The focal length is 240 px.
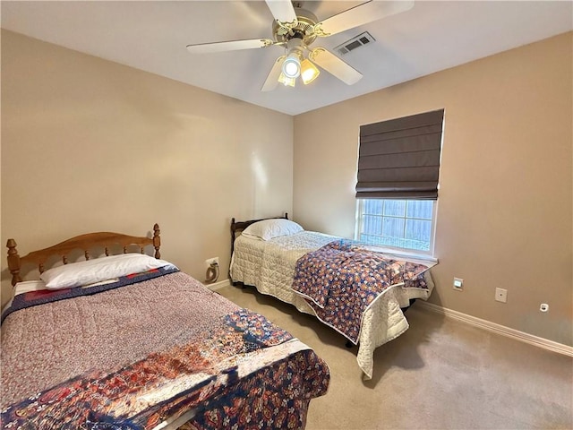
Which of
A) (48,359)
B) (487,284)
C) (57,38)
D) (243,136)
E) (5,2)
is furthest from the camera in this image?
(243,136)

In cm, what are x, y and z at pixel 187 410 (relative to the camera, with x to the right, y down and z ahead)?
(-33, 64, 80)

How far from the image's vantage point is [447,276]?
256 cm

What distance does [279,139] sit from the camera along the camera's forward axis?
3748 mm

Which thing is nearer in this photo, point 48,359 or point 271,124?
point 48,359

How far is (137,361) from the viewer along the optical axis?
1.00 m

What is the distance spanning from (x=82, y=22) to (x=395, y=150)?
300cm

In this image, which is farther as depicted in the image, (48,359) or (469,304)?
(469,304)

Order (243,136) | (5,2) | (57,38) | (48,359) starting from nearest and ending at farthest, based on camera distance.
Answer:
(48,359), (5,2), (57,38), (243,136)

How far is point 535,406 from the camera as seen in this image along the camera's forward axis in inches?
59.6

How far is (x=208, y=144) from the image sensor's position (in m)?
2.95

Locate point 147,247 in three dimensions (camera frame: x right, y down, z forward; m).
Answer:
(-1.47, 0.34, 2.57)

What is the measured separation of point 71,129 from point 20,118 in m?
0.29

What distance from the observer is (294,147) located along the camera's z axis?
396cm

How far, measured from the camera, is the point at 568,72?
188 cm

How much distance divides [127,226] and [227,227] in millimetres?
1139

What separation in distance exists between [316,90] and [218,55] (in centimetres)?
124

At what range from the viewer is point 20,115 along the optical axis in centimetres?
187

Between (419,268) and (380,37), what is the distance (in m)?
1.96

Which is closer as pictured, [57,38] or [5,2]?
[5,2]

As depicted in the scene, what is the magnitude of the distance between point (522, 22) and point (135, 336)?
3178mm

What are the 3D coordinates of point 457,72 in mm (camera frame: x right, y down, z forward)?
(1665, -1387, 2373)

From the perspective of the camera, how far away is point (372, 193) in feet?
10.0
